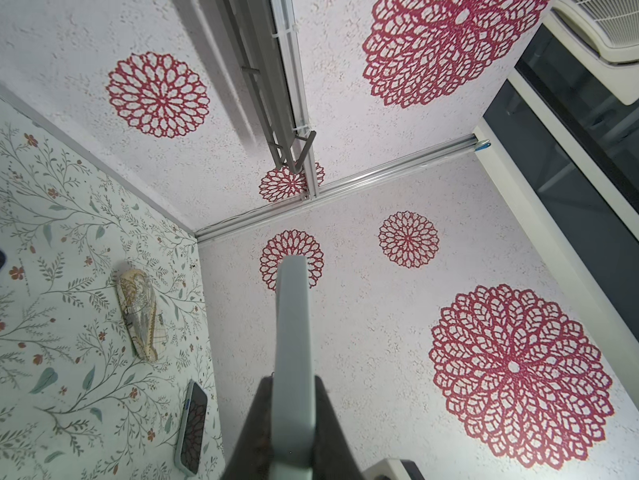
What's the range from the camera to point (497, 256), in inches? 31.3in
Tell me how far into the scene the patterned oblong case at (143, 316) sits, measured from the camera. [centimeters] 43.4cm
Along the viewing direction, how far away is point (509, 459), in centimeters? 65.5cm
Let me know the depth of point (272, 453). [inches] 2.5in
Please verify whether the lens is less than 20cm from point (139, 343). no
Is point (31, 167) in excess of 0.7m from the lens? no
